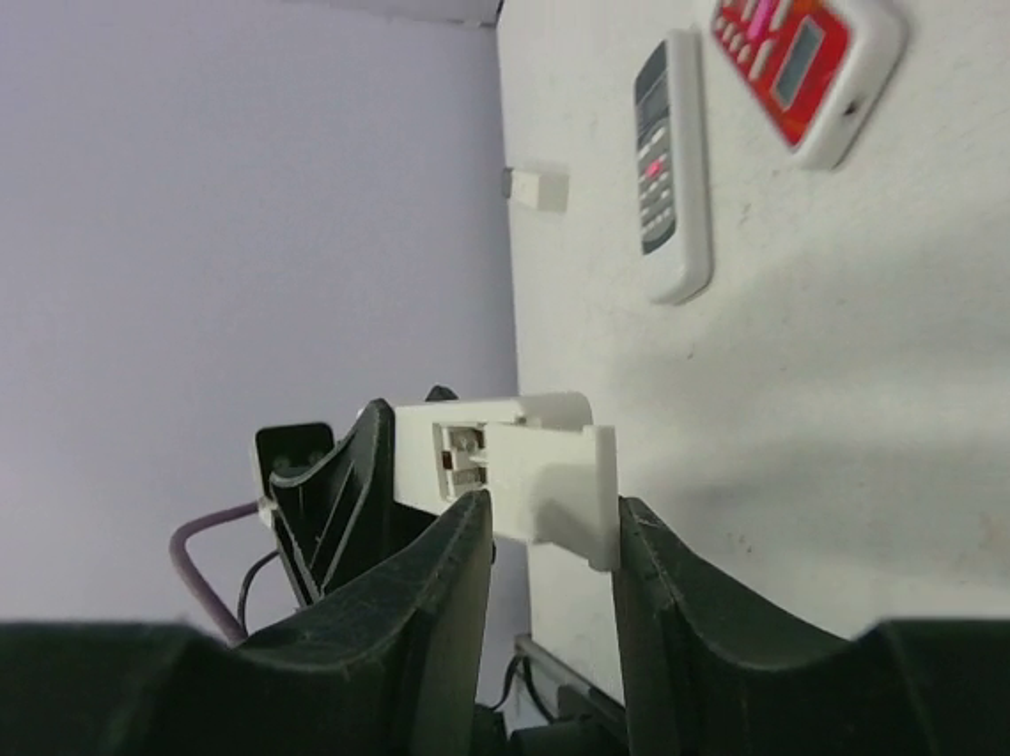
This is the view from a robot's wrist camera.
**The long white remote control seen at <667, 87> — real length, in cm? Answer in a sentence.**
The estimate for the length of the long white remote control seen at <667, 87> is 13 centimeters.

